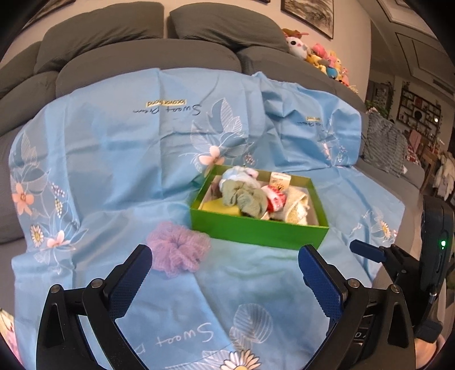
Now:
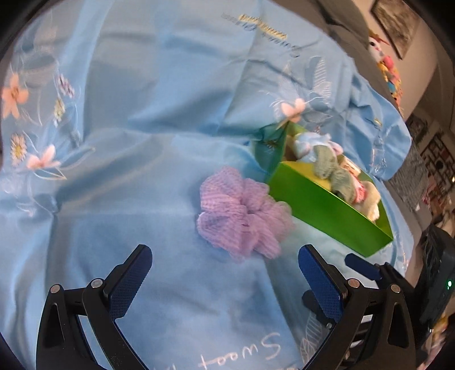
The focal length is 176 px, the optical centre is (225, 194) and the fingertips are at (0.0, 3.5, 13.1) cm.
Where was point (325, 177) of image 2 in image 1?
[233, 204]
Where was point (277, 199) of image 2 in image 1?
[201, 231]
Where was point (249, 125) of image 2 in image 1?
[182, 182]
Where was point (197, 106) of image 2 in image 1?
[141, 184]
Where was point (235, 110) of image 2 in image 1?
[168, 176]
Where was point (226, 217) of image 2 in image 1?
[162, 252]
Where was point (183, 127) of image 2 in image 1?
[140, 200]
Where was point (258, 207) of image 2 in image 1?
[184, 241]
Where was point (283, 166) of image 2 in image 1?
[192, 210]
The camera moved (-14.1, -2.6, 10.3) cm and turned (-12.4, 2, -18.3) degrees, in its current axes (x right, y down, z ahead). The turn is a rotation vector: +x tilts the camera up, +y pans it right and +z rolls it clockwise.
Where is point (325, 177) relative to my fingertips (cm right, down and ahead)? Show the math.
In image 1: (233, 204)
Lens distortion: too large to triangulate
Estimated depth ≈ 23.0 cm
Right of the camera ≈ 14.8 cm
Down from the camera ≈ -2.5 cm
From the fingertips = (right, down, depth) − fingertips = (14.8, -2.5, 23.0) − (0.0, 3.5, 13.1) = (14.8, -6.0, 9.9) cm
Between the fingers? no
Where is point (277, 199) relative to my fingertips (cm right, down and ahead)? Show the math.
In image 1: (201, 231)
Lens distortion: small
Corrected for the turn = (201, 231) rotated by (12.4, -2, 18.3) degrees = (191, 183)
Shift in x = 191 − 277 = -86 px
Pixels from centre = 191 − 225 = -34 px
Depth = (focal length × move right − pixels from centre × move ahead) / shift = (176 × (-14.1) − (-34) × 10.3) / (-86) = (-2481.6 − (-350.2)) / (-86) = -2131.4 / (-86) = 24.8 cm
Right of the camera ≈ 7.6 cm
Down from the camera ≈ 0.8 cm
From the fingertips = (right, down, depth) − fingertips = (7.6, 0.8, 24.8) − (0.0, 3.5, 13.1) = (7.6, -2.7, 11.7) cm
Between the fingers? no
